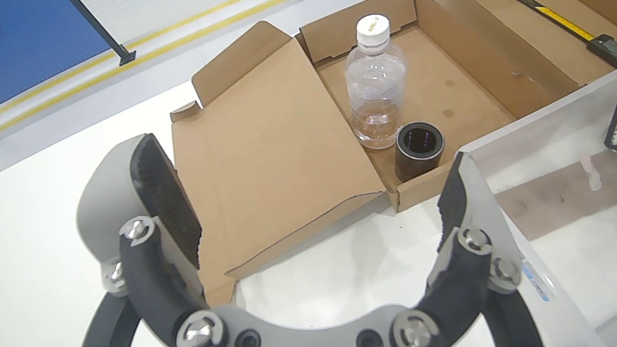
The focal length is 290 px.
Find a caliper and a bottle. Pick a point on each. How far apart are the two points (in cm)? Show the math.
Caliper: at (570, 28), depth ≈ 43.0 cm
Bottle: at (375, 91), depth ≈ 30.7 cm
Difference across the image ≈ 36.0 cm
Depth difference = 43.0 − 30.7 = 12.3 cm
Total distance = √(difference across the image² + depth difference²) = √(36.0² + 12.3²) = 38.0 cm
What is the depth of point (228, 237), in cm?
36.8
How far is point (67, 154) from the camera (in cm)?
55.7
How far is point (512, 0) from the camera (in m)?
0.50
